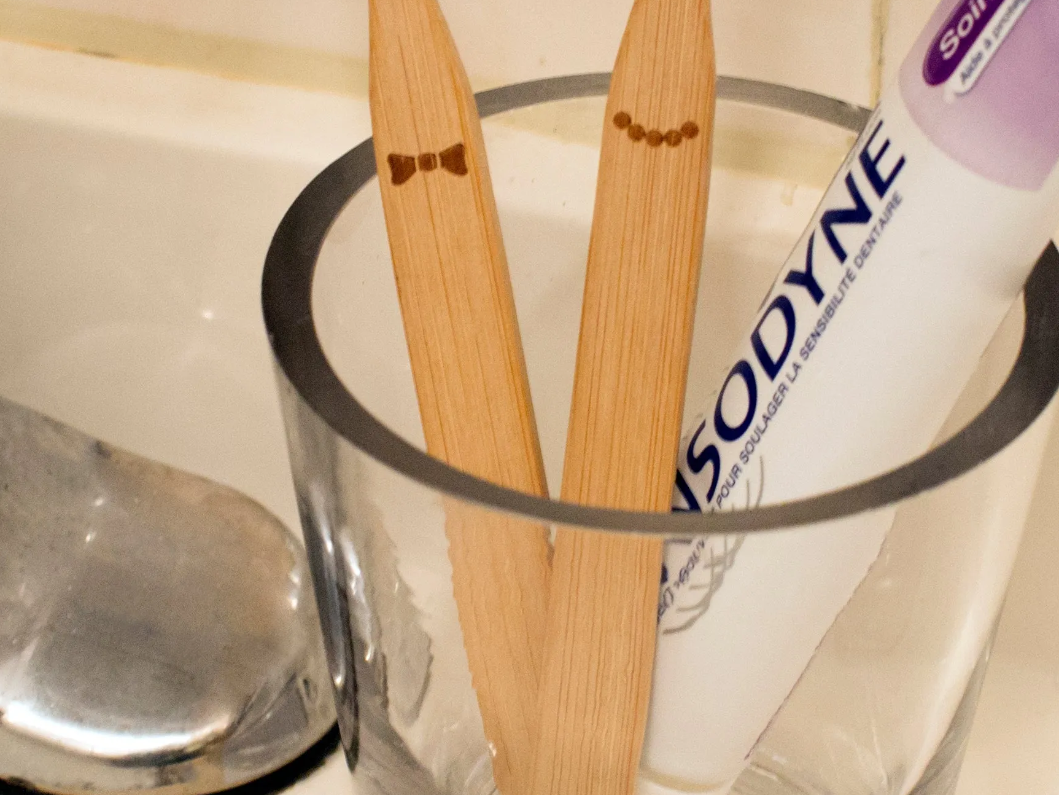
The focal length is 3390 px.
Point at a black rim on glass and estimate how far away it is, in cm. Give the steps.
Location: (779, 515)
Endpoints: (264, 301), (1050, 396)
Apparent size = √((1050 − 264)² + (396 − 301)²) = 792 px
True size ≈ 10.2 cm
Distance from the camera = focal length × true size ÷ apparent size = 3390 × 10.2 ÷ 792 = 43.7 cm
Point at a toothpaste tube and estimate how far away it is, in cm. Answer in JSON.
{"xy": [951, 207], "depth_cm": 40.2}
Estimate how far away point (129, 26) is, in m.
0.559
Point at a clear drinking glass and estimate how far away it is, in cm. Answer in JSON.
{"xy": [834, 738], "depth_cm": 47.4}
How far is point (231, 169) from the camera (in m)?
0.547
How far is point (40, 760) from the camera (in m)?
0.525
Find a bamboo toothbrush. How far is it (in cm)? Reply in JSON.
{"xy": [640, 274], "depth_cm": 44.0}
